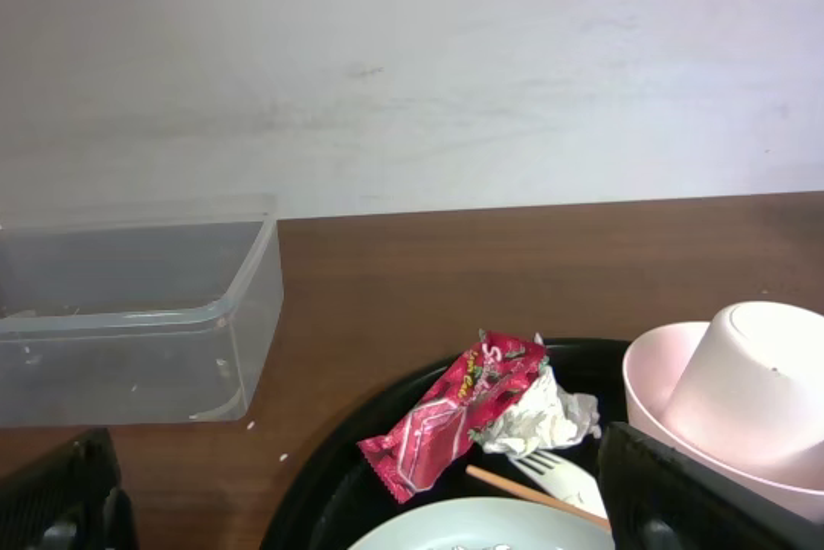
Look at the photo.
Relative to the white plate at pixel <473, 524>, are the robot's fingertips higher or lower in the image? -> Higher
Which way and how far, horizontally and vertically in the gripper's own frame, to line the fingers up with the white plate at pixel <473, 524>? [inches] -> right: 2.2, down: 5.8
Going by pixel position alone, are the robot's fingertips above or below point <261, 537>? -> Above
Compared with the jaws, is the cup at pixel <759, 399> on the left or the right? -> right
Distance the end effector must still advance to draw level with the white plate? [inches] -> 3.8
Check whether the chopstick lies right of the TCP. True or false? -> True
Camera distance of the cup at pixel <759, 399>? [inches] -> 8.7
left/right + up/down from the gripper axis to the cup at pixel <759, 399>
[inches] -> right: 7.1, down: 3.0
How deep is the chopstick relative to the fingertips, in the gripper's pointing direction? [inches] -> 4.5
